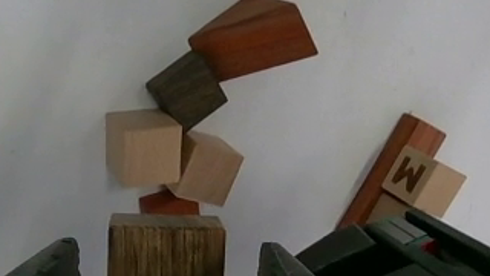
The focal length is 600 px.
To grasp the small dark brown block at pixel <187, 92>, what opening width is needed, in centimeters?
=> ~3.2 centimeters.
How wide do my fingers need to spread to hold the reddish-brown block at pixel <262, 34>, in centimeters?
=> ~3.6 centimeters.
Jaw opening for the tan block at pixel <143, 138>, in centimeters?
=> ~3.8 centimeters.
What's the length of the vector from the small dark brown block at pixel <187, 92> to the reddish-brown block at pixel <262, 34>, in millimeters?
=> ~46 millimeters.
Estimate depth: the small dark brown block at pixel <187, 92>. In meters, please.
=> ~0.301 meters.
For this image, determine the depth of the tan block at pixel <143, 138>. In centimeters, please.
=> ~28.4 centimeters.
